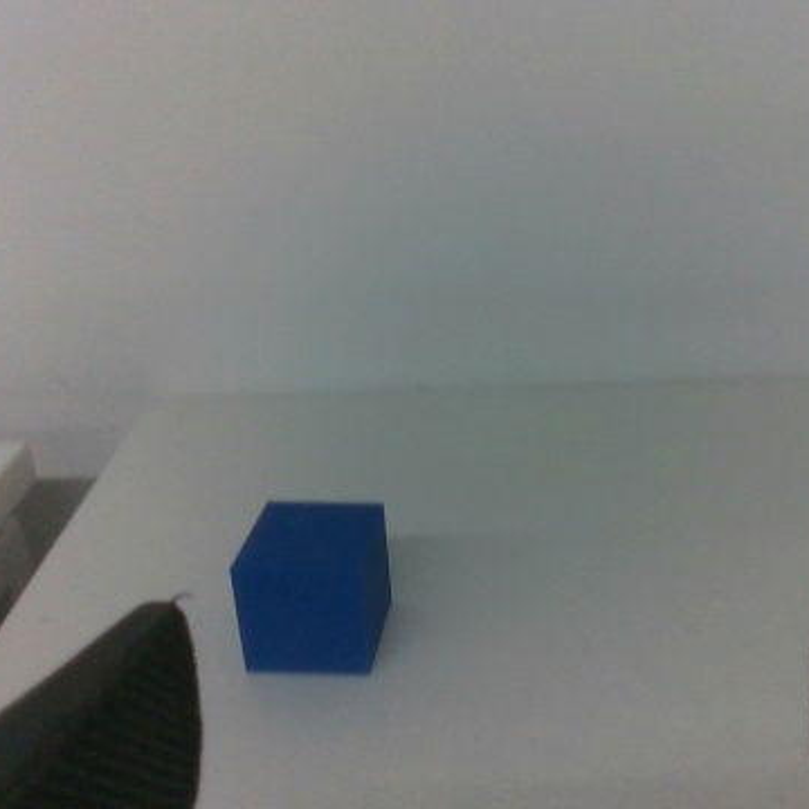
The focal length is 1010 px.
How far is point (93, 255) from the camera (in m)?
0.61
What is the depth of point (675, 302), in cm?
61.9
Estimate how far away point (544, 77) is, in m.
0.56
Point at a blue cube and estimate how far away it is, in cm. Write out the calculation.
Pixel: (308, 587)
Edge pixels: (311, 502), (311, 673)
Size in pixels = 673 - 502 = 171 px
Physical size ~ 6.9 cm
Depth = focal length * physical size / size in pixels = 1010 * 6.9 / 171 = 40.8 cm
